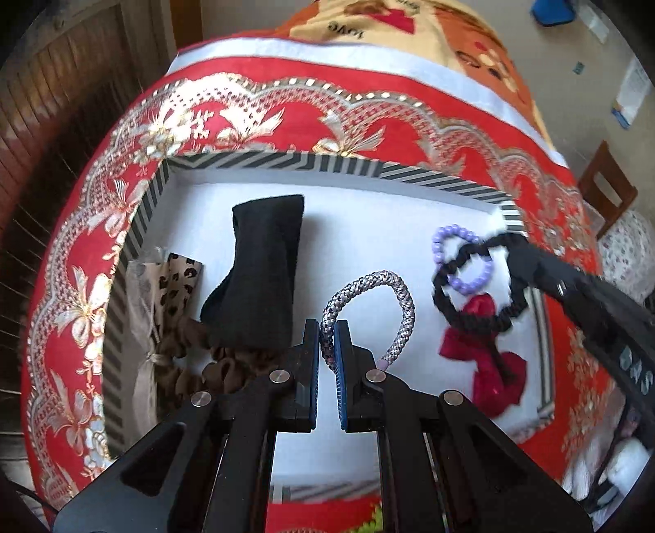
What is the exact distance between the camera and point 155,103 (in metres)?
0.216

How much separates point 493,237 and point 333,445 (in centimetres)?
15.9

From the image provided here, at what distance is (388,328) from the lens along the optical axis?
168 millimetres

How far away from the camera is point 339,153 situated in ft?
0.759

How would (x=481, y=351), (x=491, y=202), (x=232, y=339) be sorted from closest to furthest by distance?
(x=232, y=339)
(x=481, y=351)
(x=491, y=202)

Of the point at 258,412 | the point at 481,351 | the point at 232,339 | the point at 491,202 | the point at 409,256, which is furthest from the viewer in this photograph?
the point at 491,202

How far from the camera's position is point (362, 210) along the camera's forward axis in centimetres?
20.2

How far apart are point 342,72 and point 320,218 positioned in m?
0.200

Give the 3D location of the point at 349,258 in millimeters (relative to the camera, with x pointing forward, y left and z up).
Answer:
(184, -18, 7)

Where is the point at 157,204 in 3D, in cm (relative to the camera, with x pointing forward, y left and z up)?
(16.0, 12.8, 4.9)

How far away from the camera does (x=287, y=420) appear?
2.61 inches

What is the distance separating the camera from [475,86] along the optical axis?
239 millimetres

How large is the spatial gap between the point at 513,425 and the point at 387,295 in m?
0.171

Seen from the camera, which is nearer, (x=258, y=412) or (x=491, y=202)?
(x=258, y=412)

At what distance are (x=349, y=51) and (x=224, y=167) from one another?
0.766ft

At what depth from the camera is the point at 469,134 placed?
0.247 meters

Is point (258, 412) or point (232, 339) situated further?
point (232, 339)

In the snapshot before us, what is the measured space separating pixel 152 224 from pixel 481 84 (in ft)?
1.432

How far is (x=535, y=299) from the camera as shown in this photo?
0.546 feet

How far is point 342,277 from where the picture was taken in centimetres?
17.7

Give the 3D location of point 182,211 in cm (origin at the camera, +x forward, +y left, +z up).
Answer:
(18.1, 11.6, 4.7)

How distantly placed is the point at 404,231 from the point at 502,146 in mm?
234

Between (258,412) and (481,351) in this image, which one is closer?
(258,412)
